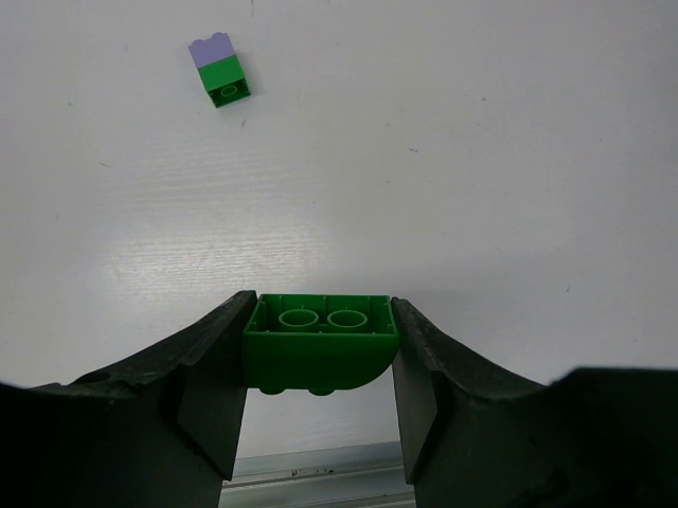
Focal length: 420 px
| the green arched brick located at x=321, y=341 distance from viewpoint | 12 centimeters |
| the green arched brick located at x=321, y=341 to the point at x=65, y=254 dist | 30 centimeters |
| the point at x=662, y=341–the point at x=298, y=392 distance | 32 centimeters |
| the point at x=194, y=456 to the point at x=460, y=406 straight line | 6 centimeters |
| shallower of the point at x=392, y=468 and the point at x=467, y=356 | the point at x=467, y=356 |
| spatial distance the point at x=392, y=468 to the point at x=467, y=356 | 29 centimeters |
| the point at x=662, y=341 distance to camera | 36 centimeters |
